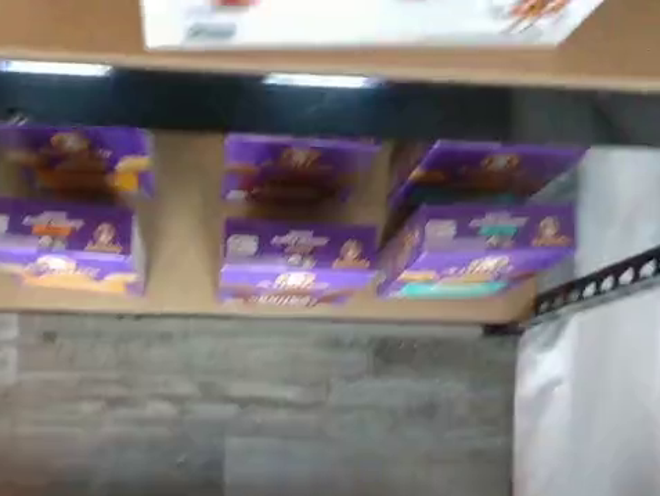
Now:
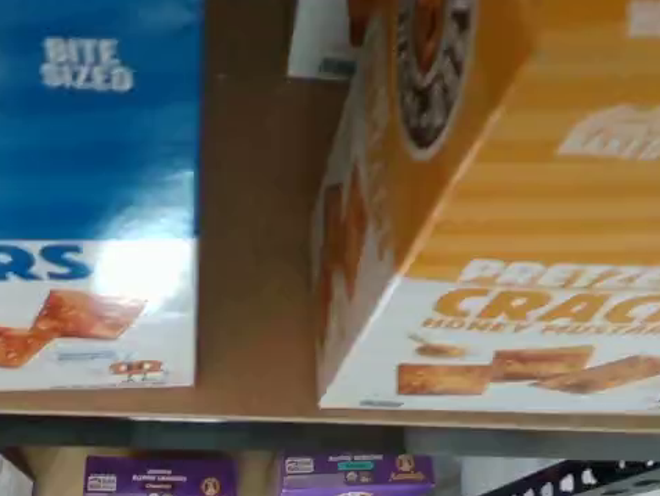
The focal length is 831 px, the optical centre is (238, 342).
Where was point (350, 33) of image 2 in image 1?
out of view
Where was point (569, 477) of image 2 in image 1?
out of view
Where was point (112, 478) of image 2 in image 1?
[253, 239]
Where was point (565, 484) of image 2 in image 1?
out of view
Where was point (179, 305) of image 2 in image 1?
out of view
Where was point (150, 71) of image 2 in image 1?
out of view
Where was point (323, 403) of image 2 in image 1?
out of view
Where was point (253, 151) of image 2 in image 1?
out of view
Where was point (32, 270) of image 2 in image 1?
out of view
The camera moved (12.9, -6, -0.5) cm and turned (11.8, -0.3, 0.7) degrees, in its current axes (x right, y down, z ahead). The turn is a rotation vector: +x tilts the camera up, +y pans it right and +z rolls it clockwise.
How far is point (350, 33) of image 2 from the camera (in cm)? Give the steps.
Match in image 1: out of view, so can't triangulate
Depth ≈ 32.7 cm
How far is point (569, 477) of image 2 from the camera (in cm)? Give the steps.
Match in image 1: out of view, so can't triangulate
Depth ≈ 57.7 cm
